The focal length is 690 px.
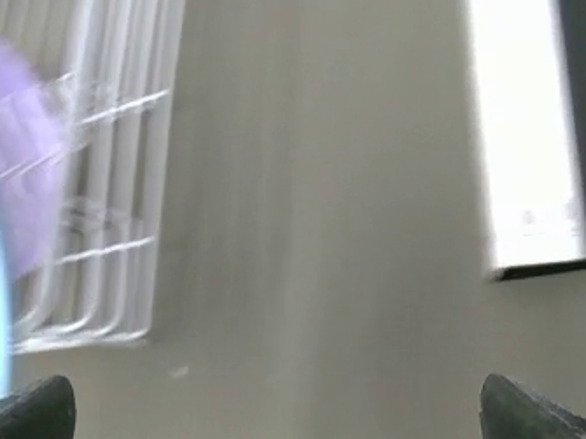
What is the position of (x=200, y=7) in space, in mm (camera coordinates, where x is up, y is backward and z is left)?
(158, -537, 70)

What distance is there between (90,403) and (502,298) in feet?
0.926

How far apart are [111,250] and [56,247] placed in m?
0.053

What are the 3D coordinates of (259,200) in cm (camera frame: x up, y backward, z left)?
(1.1, -44.2, 2.1)

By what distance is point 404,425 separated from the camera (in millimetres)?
341

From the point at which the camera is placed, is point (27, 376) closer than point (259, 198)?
No

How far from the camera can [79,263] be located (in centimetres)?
50.6

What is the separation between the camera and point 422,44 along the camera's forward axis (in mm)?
421

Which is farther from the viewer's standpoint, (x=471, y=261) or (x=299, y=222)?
(x=299, y=222)

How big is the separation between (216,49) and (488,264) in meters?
0.267

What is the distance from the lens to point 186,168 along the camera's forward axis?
1.592 feet

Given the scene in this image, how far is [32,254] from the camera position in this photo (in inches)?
20.00

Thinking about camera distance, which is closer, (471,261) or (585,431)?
(585,431)

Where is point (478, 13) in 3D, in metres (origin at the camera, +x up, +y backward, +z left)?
(0.114, -0.396, -0.104)

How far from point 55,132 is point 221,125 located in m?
0.146

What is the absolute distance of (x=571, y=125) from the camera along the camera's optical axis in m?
0.340

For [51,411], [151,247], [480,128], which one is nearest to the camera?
[51,411]

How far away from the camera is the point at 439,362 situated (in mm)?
344

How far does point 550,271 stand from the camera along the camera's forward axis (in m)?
0.334

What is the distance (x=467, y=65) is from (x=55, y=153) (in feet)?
1.032

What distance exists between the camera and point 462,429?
0.326 metres

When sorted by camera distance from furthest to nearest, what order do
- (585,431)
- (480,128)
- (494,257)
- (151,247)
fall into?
(151,247)
(480,128)
(494,257)
(585,431)

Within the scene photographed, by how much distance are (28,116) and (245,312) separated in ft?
0.789
